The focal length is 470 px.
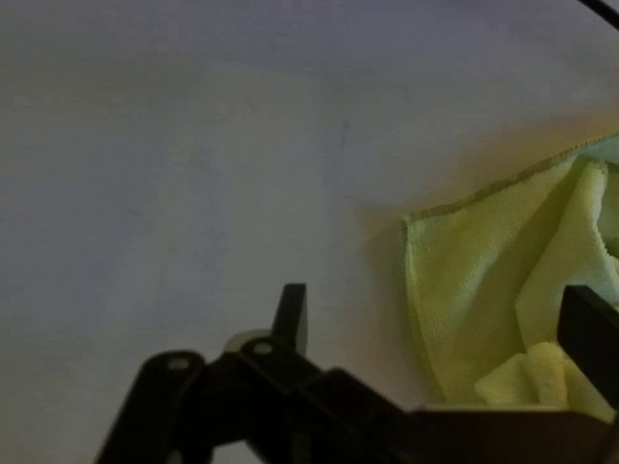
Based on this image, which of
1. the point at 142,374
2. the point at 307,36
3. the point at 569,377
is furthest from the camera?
the point at 307,36

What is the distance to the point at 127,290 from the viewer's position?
26.7 centimetres

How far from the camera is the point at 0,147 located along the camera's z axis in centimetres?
26.6

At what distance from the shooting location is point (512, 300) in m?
0.254

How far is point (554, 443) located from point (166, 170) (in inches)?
9.07

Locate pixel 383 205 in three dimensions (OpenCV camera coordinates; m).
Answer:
(0.042, -0.015, 0.262)

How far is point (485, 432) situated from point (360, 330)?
180 mm

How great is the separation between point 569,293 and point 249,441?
10.9 centimetres

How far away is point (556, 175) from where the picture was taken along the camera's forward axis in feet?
0.794

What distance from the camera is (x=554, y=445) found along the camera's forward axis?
0.271 feet

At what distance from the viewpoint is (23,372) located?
0.270m

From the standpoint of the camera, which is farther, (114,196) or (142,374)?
(114,196)

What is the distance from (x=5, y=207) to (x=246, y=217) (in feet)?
0.419

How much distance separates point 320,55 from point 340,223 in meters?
0.092

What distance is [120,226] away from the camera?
0.266 m

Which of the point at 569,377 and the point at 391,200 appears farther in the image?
the point at 391,200

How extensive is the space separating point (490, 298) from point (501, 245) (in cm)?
3.0

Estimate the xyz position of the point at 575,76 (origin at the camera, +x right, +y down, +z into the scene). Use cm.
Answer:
(14.8, -8.7, 25.4)

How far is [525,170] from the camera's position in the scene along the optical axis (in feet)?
0.817

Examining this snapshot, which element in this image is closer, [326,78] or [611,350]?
[611,350]

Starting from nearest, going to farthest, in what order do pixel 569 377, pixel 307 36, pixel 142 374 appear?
pixel 142 374
pixel 569 377
pixel 307 36

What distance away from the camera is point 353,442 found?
0.261ft

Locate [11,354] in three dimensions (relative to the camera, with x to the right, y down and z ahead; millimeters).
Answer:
(-161, 67, 270)
